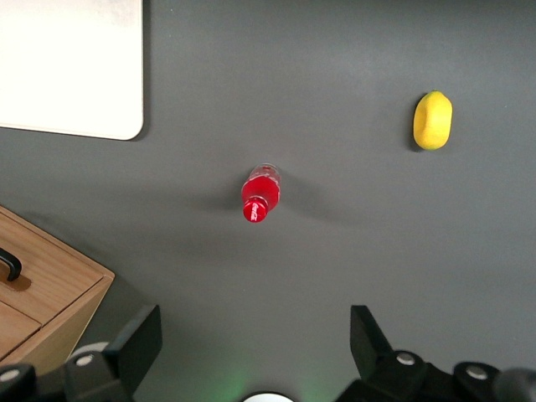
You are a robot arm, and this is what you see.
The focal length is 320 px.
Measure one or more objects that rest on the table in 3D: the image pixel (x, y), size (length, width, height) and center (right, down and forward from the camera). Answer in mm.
- red bottle: [261, 192], [43, 43, 187], [-5, -24, 455] mm
- yellow mango: [433, 114], [84, 41, 57], [242, -121, 479] mm

